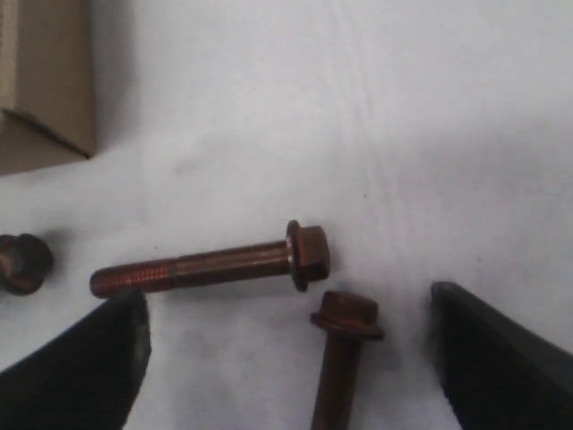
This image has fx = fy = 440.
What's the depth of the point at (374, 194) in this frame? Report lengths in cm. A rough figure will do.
14 cm
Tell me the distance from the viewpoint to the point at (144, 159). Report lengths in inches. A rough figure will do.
6 in
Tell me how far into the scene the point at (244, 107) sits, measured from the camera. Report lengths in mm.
153 mm
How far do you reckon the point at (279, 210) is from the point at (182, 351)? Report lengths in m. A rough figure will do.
0.05 m
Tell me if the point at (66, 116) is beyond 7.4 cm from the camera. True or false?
true
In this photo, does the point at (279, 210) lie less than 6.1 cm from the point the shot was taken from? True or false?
false
